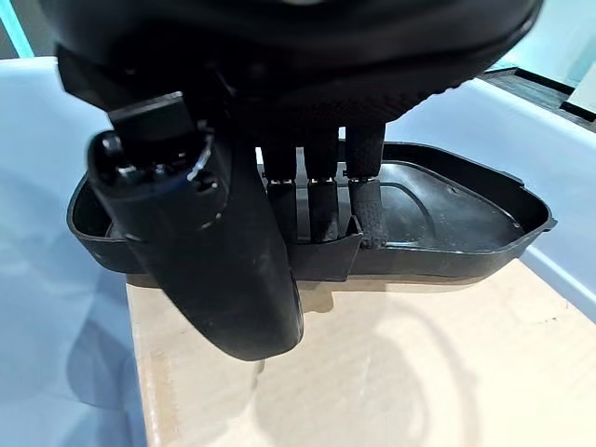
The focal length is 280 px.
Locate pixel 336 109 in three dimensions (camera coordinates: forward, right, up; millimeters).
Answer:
(63, 9, 28)

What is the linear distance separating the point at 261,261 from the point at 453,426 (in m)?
0.159

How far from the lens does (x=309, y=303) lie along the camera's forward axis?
195 mm

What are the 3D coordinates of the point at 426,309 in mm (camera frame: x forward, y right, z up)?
(201, 93, -55)

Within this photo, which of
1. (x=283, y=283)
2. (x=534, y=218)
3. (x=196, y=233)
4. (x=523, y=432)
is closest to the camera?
(x=196, y=233)

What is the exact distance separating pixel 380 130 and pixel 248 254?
0.077m

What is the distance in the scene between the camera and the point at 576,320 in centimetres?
20.1

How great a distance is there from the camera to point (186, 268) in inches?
2.33

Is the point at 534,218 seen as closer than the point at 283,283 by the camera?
No

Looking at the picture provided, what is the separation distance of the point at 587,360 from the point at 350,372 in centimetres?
16.2

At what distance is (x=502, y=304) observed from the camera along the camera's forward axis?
0.208 meters

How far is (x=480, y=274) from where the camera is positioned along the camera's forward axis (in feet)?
0.566

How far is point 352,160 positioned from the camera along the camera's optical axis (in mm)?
118

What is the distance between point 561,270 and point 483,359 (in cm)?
10.2

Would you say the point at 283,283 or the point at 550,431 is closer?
the point at 283,283

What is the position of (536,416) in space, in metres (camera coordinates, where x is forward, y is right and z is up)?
(0.156, 0.137, -0.105)

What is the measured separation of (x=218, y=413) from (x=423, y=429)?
110 mm

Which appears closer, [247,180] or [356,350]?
[247,180]

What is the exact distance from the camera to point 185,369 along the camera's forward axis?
16.3cm

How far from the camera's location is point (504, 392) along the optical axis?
0.165m

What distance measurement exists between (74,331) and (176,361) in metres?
0.130

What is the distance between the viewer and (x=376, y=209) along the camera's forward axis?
0.413ft

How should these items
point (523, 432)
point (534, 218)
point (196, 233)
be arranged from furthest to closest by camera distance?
point (534, 218) → point (523, 432) → point (196, 233)
